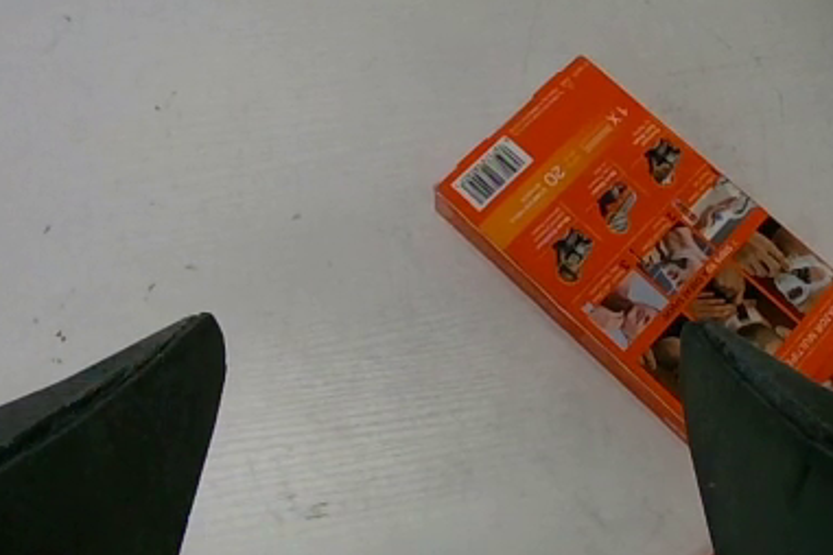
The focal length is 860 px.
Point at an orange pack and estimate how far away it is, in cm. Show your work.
Location: (591, 204)
Opposite edges: (591, 351), (740, 188)
Span in pixels = √((740 − 591)² + (351 − 188)²) = 221 px
True span ≈ 10.2 cm
Depth = focal length × true span / span in pixels = 860 × 10.2 / 221 = 39.7 cm
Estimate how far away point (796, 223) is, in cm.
41.0
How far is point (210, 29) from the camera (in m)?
0.426
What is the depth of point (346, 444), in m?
0.363
